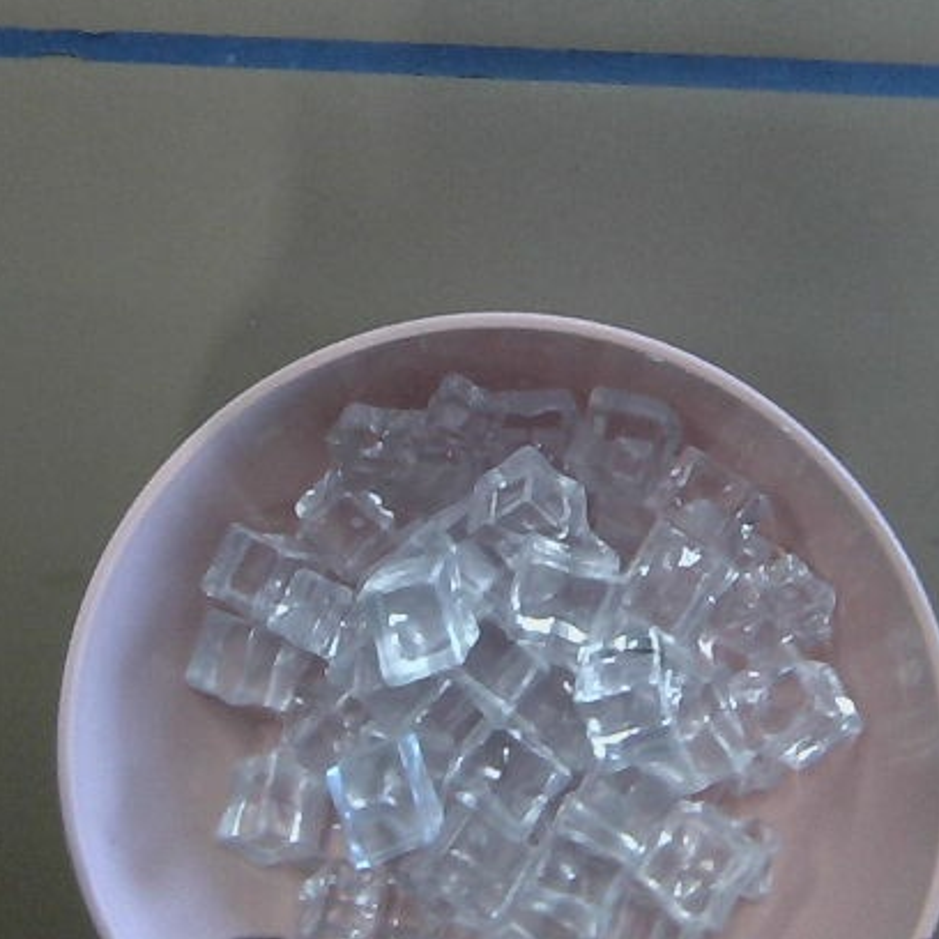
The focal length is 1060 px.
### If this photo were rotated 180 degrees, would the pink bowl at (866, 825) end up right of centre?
No.

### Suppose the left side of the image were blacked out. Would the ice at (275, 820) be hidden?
Yes.

